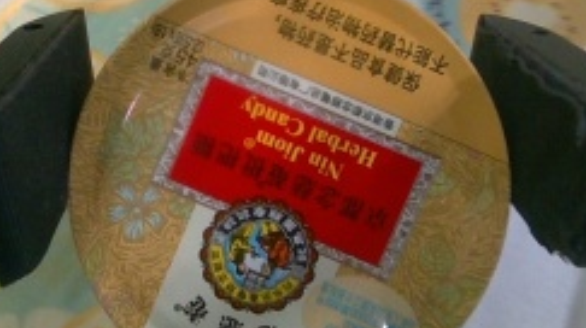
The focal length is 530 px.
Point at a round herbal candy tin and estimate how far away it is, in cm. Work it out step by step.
Position in the image: (290, 174)
Edge pixels: (71, 174), (507, 174)
Size in pixels = 507 - 71 = 436 px
Physical size ≈ 6.3 cm
Distance from the camera = focal length · physical size / size in pixels = 530 · 6.3 / 436 = 7.7 cm
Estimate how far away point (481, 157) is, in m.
0.075
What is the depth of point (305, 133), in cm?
7.6
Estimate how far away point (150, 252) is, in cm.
7.6
